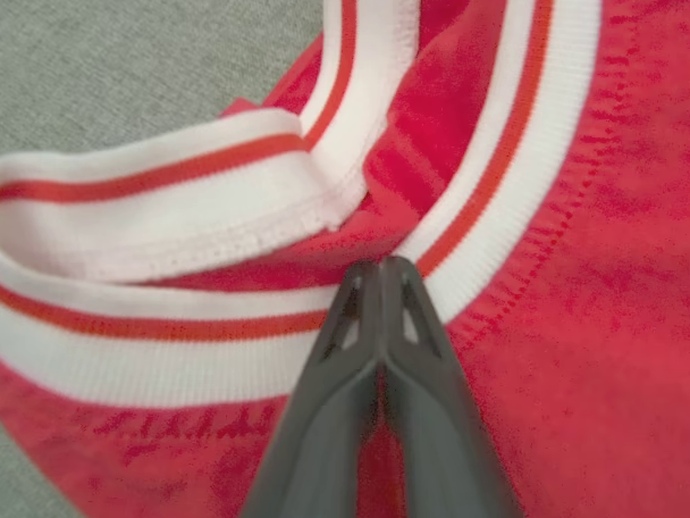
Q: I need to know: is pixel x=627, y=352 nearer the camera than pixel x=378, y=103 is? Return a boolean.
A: True
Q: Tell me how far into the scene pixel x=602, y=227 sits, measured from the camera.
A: Approximately 8.9 cm.
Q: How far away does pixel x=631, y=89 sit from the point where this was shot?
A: It's about 8.8 cm away.
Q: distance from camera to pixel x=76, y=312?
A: It's roughly 8.6 cm from the lens.
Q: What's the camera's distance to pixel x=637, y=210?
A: Around 8.8 cm.
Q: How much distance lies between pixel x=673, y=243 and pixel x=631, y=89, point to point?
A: Estimated: 2.6 cm.
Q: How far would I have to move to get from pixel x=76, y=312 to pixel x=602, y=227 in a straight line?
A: The distance is about 8.3 cm.
